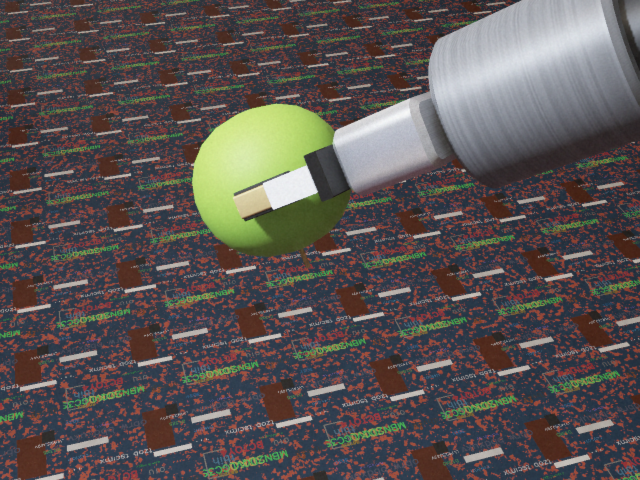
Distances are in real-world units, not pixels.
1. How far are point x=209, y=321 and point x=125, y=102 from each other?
about 99cm
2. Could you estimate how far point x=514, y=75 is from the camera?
about 30cm
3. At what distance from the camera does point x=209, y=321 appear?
about 180cm
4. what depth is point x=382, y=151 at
about 32cm
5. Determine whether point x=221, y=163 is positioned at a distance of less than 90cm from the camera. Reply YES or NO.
YES
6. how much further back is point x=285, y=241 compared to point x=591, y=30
about 9cm
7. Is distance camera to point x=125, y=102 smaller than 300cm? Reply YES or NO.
YES
